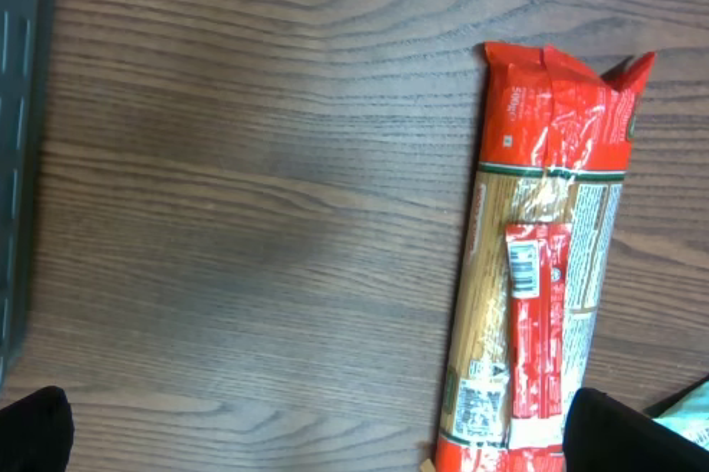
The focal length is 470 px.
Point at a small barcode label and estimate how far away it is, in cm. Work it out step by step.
Location: (525, 248)
Edges: (522, 240), (526, 296)
Size in the image = sqrt((526 - 522)^2 + (296 - 240)^2) = 56 px
Actual size: about 3.2 cm
Depth = focal length * actual size / size in the image = 470 * 3.2 / 56 = 26.9 cm
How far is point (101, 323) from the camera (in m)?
0.31
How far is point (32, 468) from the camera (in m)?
0.08
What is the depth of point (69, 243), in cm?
29.6
